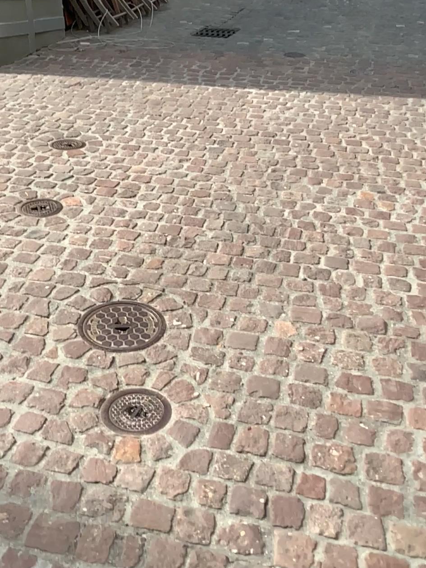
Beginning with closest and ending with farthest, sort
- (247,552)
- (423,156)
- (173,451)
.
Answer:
(247,552) → (173,451) → (423,156)

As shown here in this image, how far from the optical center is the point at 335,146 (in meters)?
4.03

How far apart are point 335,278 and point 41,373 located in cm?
119

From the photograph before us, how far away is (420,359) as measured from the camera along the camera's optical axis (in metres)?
2.39

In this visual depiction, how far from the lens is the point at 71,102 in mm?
4627

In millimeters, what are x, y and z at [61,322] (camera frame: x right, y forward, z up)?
(-515, 2438, -132)

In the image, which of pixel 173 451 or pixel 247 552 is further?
pixel 173 451

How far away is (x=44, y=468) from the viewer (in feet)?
6.21

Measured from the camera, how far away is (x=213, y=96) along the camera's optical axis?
4.88m

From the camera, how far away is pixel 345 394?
7.29 ft

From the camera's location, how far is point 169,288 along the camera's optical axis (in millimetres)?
2669

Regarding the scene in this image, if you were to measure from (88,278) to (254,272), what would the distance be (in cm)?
64

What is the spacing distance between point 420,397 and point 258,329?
562 millimetres

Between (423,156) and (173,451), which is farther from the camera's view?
(423,156)

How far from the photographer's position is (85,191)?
131 inches

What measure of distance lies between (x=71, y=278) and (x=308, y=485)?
1.22 metres

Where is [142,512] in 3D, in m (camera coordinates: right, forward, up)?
(-0.17, 1.80, -0.56)

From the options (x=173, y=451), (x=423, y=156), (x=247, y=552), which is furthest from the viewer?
(x=423, y=156)

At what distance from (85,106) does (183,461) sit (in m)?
3.17

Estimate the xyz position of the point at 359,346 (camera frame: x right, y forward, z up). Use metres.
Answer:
(0.48, 2.43, -0.20)

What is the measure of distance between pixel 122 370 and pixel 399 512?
0.89 metres

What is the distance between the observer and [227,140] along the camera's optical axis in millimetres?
4053
